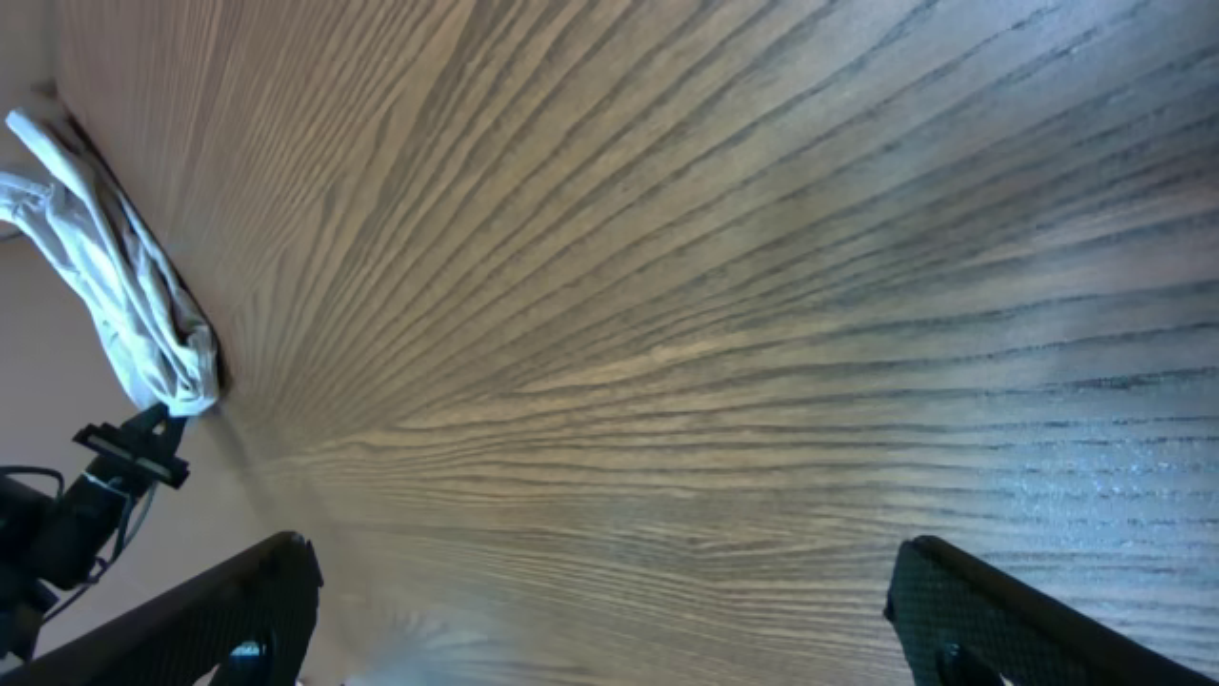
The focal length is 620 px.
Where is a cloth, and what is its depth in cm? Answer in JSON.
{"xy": [69, 208], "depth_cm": 54.7}
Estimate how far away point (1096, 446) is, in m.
0.125
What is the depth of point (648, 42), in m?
0.152
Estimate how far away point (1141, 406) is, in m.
0.117
